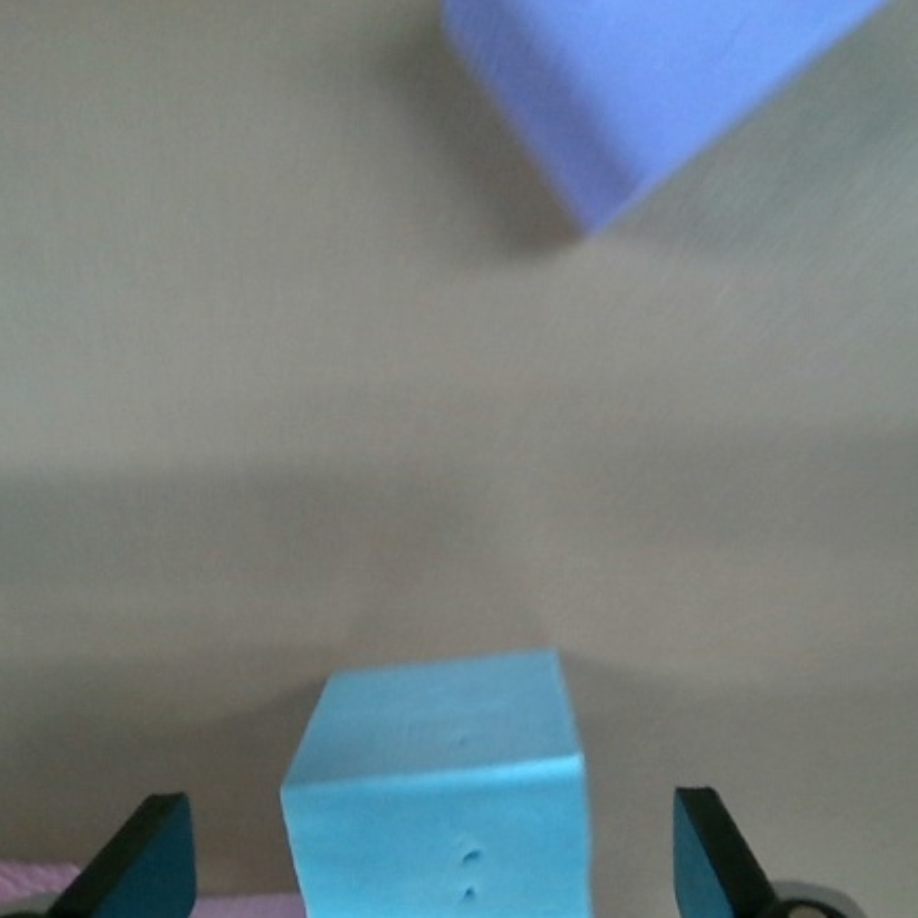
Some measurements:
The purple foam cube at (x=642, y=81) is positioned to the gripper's right.
